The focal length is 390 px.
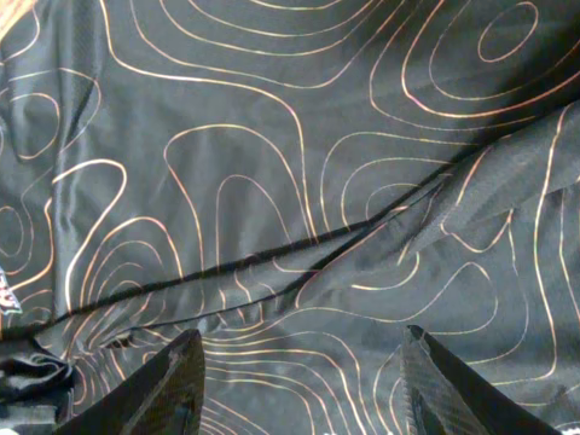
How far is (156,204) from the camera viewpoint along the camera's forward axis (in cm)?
24.6

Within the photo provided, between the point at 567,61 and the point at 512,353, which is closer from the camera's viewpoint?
the point at 567,61

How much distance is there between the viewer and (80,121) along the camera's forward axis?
0.25m

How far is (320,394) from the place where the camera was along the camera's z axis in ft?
0.79

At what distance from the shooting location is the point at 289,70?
0.632 feet

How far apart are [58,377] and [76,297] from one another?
0.09 metres

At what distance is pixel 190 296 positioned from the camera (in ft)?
0.84

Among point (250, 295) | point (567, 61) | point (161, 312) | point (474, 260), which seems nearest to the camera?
point (567, 61)

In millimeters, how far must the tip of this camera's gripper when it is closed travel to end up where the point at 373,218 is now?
115

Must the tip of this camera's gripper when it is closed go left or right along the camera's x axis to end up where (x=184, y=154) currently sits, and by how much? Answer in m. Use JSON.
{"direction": "left", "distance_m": 0.063}

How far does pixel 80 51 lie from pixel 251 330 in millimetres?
198

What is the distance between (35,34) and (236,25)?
0.14 meters

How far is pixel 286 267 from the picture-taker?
8.80 inches

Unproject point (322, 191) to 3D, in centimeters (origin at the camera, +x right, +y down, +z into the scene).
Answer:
(1.7, -1.3, 20.4)

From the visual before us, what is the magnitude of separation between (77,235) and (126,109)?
10.3cm

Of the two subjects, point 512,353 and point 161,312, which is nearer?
point 512,353

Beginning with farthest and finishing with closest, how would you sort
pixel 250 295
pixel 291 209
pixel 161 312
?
pixel 161 312 → pixel 250 295 → pixel 291 209

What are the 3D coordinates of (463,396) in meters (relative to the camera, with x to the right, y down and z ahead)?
(0.028, 0.029, 0.063)

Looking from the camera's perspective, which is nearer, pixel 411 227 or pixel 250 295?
pixel 411 227

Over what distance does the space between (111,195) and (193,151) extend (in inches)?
2.87

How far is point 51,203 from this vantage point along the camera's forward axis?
0.922ft

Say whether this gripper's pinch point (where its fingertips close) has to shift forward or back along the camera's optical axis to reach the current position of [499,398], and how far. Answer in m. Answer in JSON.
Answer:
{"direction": "back", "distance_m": 0.031}

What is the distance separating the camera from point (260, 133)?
20.7 cm

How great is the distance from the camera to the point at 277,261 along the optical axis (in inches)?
8.85

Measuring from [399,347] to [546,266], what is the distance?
8.4 cm

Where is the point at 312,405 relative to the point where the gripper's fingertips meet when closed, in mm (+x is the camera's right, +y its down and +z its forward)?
(12, 83, 149)

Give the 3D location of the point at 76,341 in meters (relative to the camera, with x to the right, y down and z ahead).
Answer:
(-0.167, 0.097, 0.310)
